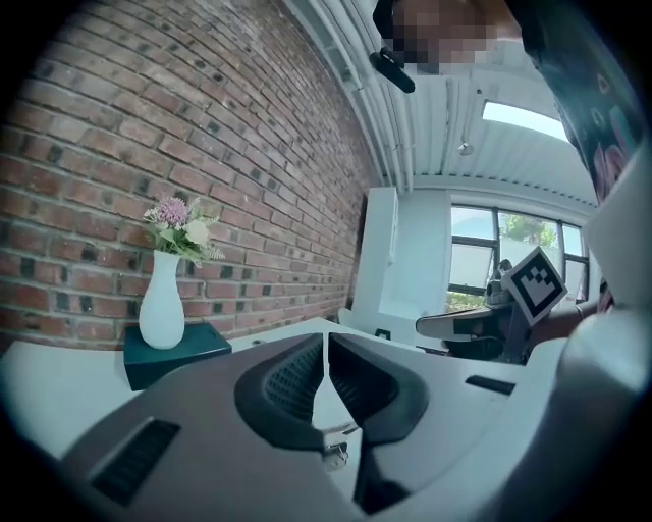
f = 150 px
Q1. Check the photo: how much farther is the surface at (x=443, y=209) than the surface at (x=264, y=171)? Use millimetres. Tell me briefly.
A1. Close to 1653 mm.

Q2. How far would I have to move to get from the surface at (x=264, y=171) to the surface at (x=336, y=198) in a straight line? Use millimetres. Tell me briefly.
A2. Looks like 619 mm.

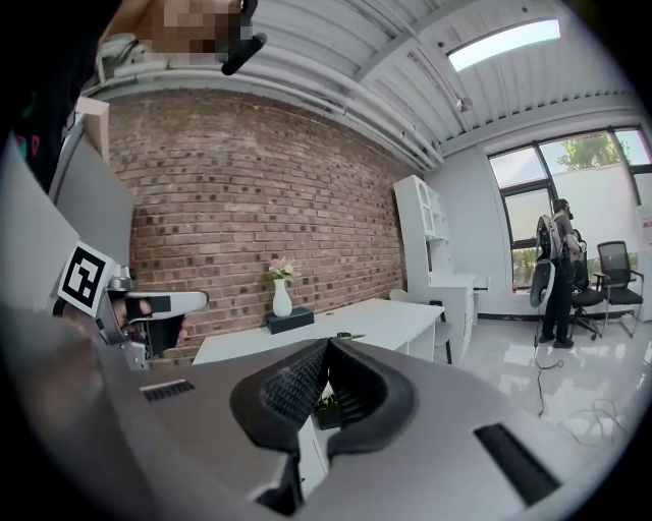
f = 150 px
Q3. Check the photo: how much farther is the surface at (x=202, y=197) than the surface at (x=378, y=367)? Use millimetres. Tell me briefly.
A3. Close to 629 mm.

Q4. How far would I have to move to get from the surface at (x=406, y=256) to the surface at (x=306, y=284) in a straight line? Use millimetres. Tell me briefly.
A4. Looks like 1166 mm.

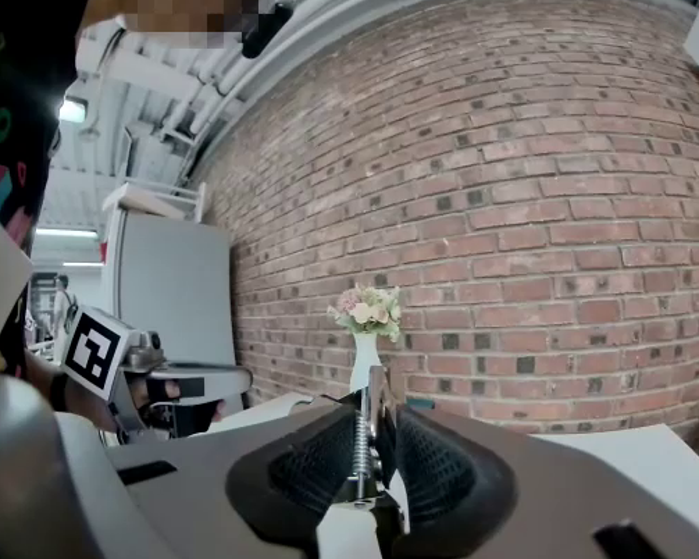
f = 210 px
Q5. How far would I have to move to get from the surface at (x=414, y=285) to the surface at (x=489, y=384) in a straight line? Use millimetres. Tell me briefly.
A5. Looks like 322 mm.

